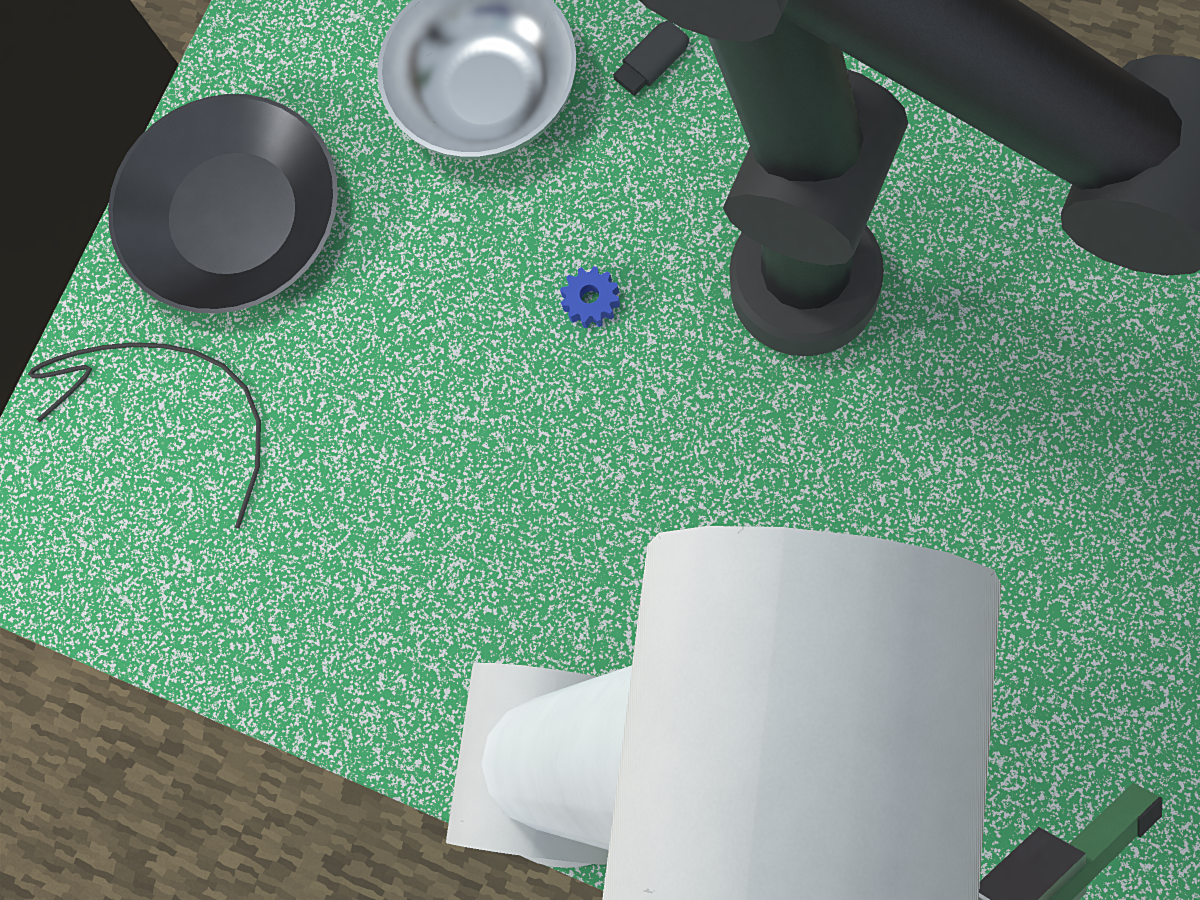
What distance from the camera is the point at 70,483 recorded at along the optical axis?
3.130 ft

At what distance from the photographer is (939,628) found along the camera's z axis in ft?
1.004

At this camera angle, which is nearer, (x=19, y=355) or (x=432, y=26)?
(x=432, y=26)

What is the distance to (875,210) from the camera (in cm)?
94.5

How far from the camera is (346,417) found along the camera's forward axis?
94.6 centimetres

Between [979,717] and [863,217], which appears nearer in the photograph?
[979,717]

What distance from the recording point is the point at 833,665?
0.299 meters

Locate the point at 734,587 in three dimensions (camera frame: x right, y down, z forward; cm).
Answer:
(2.8, 2.8, 30.9)

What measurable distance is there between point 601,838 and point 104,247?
671mm

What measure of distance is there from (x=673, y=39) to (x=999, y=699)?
459mm

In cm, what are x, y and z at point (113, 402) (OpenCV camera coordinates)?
(-31.1, -3.0, 96.5)

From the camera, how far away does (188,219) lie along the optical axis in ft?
3.235

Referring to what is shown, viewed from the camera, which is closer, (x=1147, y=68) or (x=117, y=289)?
(x=1147, y=68)

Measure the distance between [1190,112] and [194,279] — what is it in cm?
60.3

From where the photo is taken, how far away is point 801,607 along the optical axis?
11.92 inches

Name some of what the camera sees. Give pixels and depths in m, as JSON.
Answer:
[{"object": "plate", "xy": [222, 203], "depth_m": 0.986}, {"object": "plug", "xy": [652, 57], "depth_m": 0.972}]

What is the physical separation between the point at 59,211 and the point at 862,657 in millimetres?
1375

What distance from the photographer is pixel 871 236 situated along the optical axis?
906 millimetres
